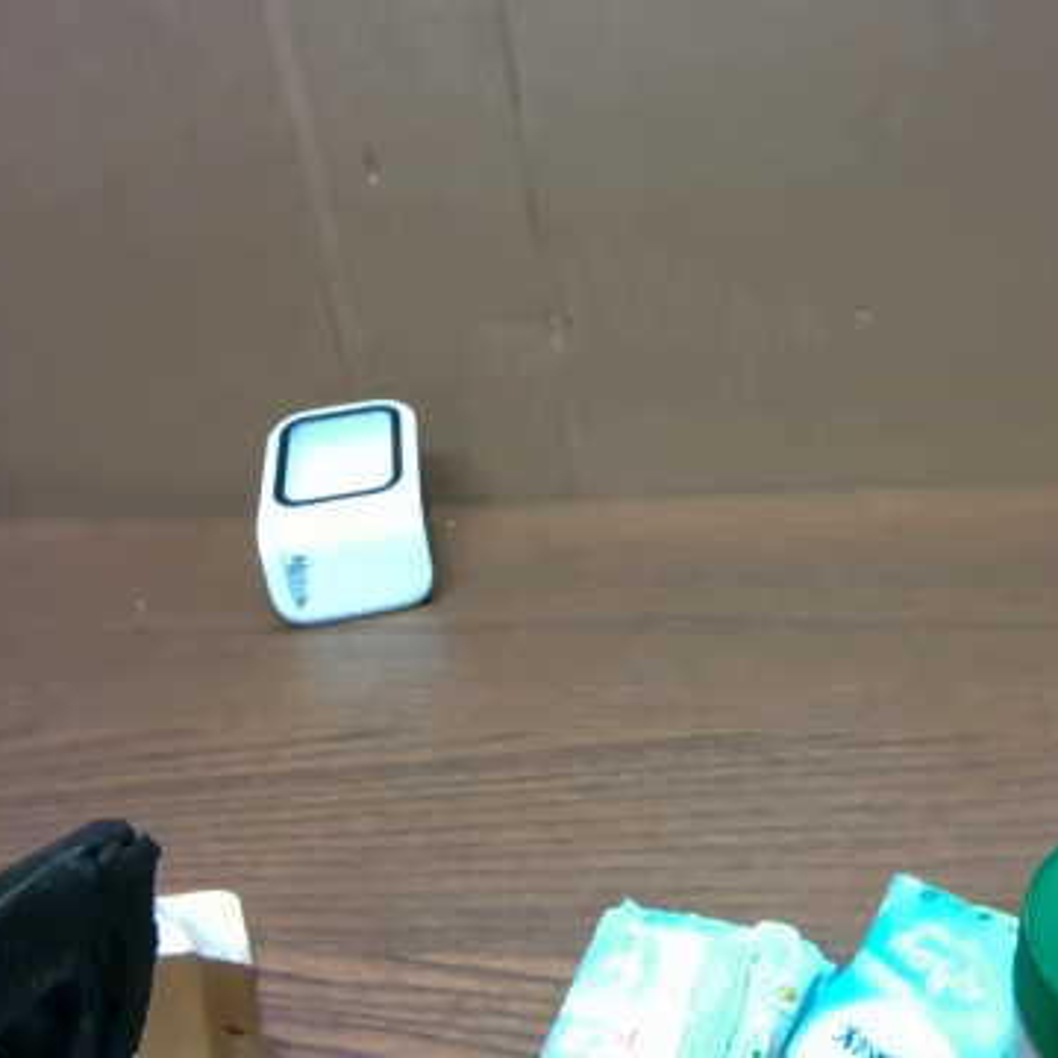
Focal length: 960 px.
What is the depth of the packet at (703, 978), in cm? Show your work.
Actual span ≈ 7.2 cm
Edges: (577, 978), (827, 978)
Span in the image = 827 - 577 = 250 px
Distance from the camera = focal length * actual span / span in the image = 960 * 7.2 / 250 = 27.6 cm
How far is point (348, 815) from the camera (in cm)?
38.4
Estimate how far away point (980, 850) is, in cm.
33.1
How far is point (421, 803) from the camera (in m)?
0.385
